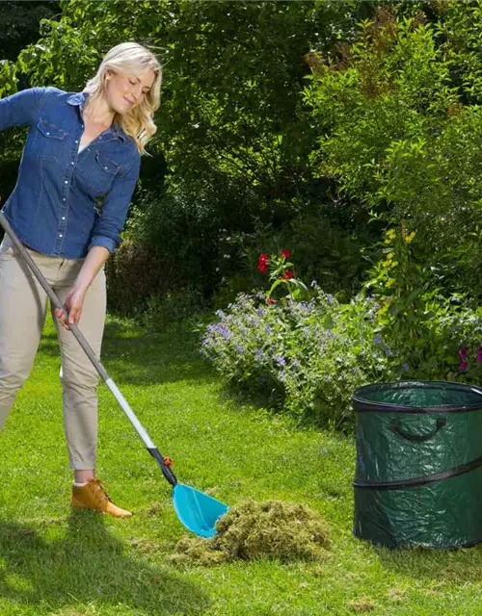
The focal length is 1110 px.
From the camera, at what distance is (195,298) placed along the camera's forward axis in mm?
10602

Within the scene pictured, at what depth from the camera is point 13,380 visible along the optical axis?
14.6ft

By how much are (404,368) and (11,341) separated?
2.39 metres

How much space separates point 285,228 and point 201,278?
1583 millimetres

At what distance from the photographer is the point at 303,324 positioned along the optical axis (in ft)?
22.9

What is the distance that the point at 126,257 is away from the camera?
1155 centimetres

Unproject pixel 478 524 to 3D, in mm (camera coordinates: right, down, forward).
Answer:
(920, 838, 4281)

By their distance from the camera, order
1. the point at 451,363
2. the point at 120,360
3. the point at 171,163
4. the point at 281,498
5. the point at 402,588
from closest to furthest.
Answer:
the point at 402,588 < the point at 281,498 < the point at 451,363 < the point at 120,360 < the point at 171,163

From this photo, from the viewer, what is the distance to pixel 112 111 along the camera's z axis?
4.39 metres

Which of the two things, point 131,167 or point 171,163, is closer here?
point 131,167

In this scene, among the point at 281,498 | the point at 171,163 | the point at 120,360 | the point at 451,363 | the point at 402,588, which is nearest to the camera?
the point at 402,588

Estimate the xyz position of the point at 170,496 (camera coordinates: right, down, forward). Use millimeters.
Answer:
(-323, 859, 5039)

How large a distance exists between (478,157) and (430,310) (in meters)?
0.96

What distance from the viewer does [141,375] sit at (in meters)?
8.06

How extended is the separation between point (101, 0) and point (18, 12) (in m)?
7.67

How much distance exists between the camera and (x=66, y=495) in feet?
16.5

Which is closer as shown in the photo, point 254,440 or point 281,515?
point 281,515

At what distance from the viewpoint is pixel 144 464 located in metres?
5.58

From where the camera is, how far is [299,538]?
4.19 metres

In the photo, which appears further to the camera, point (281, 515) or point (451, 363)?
point (451, 363)

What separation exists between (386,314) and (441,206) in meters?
0.72

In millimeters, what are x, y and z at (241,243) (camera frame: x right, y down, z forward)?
(4, -573, 9875)

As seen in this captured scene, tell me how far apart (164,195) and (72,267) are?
320 inches
